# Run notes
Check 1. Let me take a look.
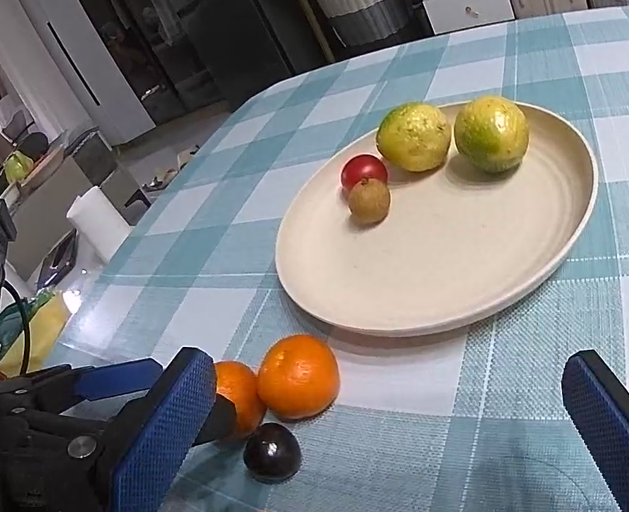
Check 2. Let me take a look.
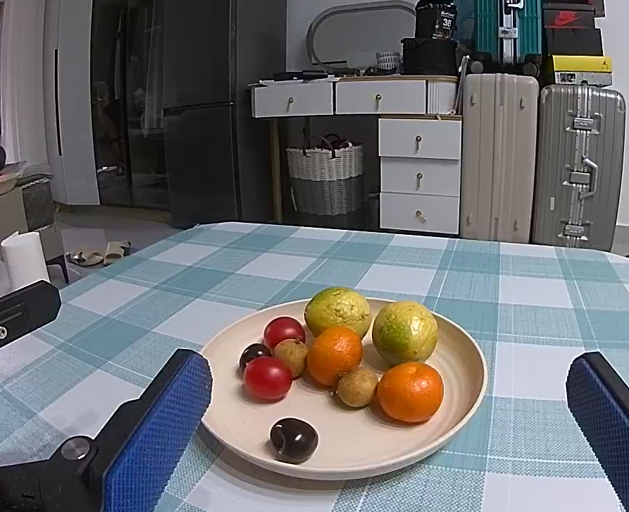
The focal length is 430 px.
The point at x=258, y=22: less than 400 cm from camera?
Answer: yes
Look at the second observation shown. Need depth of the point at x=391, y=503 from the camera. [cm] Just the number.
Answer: 20.6
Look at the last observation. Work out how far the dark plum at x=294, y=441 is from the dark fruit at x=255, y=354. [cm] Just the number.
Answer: 9.2
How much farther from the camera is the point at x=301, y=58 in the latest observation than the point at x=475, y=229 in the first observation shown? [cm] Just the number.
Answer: 209.8
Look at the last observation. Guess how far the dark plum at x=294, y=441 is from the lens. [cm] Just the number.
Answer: 23.2
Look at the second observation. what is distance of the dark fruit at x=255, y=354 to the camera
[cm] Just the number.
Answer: 31.3
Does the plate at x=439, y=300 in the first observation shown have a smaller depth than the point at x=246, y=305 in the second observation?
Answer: yes
